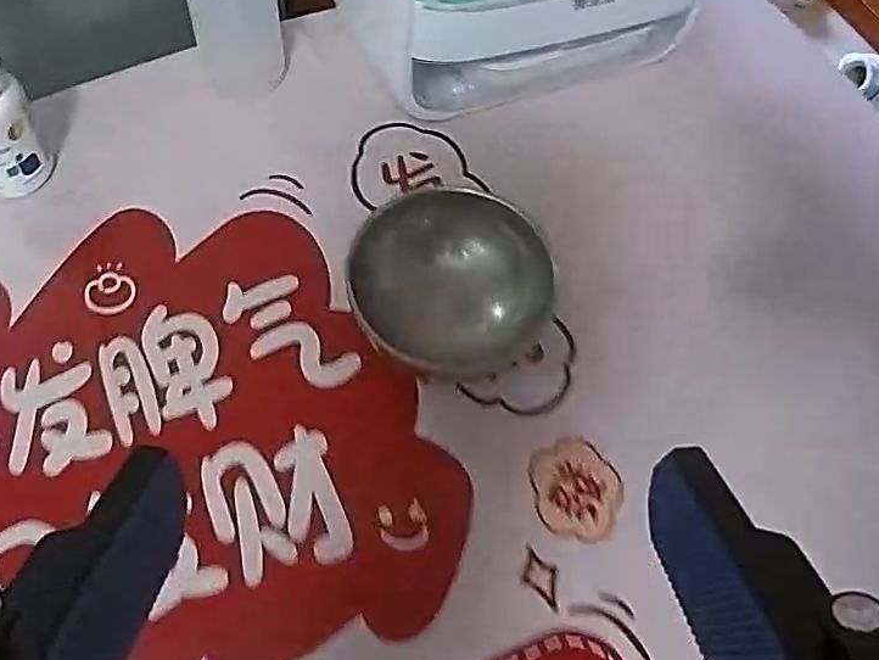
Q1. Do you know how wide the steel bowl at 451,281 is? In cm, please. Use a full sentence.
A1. The steel bowl at 451,281 measures 10.7 centimeters across.

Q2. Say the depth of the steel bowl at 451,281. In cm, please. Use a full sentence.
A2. The steel bowl at 451,281 lies at roughly 40.3 centimeters from the camera.

